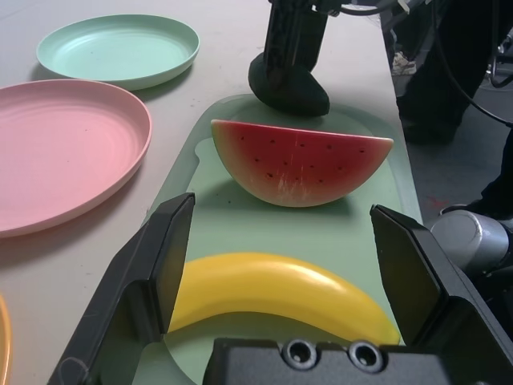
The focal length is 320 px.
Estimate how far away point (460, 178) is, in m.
1.394
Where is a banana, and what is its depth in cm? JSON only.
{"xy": [257, 282], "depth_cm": 17.5}
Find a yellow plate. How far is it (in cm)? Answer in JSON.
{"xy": [6, 333], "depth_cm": 16.9}
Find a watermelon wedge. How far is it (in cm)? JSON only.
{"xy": [291, 168], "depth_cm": 22.8}
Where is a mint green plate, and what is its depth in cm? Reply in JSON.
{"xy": [127, 51], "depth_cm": 42.7}
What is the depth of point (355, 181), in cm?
23.2
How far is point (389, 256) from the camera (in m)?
0.110
